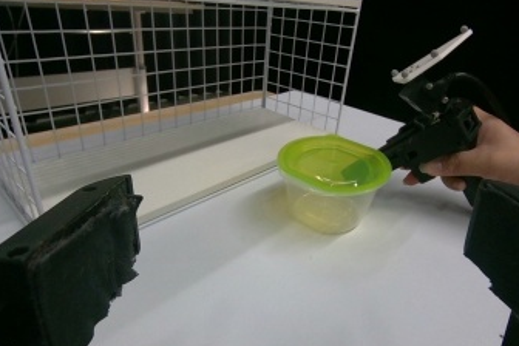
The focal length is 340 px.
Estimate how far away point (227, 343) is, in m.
0.212
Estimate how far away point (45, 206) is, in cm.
29.1
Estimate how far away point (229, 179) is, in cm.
36.9
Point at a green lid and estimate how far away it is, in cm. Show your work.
Location: (339, 166)
Edge pixels: (284, 147), (383, 182)
Span in the image = sqrt((383 - 284)^2 + (182 - 147)^2) = 105 px
True span ≈ 10.0 cm
Depth = focal length * true span / span in the image = 340 * 10.0 / 105 = 32.4 cm
